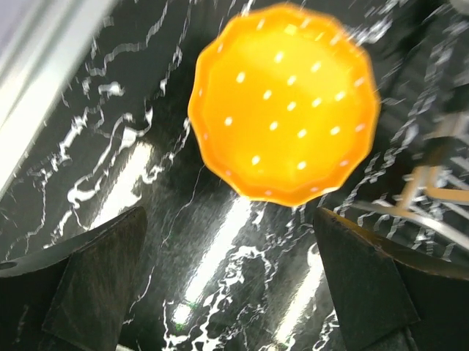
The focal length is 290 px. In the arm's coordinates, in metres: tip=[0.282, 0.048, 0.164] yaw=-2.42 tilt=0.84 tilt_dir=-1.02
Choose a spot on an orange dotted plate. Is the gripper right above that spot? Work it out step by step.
Orange dotted plate: at (283, 104)
Going straight down, the gripper lands at: (207, 190)
Offset right in the picture: about 0.079 m
Offset up in the picture: about 0.091 m
Picture right, in the arm's axes = (cos(yaw), sin(yaw)) = (cos(-2.42), sin(-2.42)) = (-0.751, -0.661)
Picture up, in the arm's axes = (-sin(yaw), cos(yaw)) = (0.661, -0.751)
Move = offset right * picture right + offset up * picture up = 0.079 * (-0.751, -0.661) + 0.091 * (0.661, -0.751) = (0.001, -0.121) m
Goal = tip + move = (0.282, 0.048) + (0.001, -0.121) = (0.283, -0.073) m
Distance to move = sqrt(0.001^2 + (-0.121)^2) = 0.121 m
Lined up (within 0.02 m)? 0.121 >= 0.02, so no
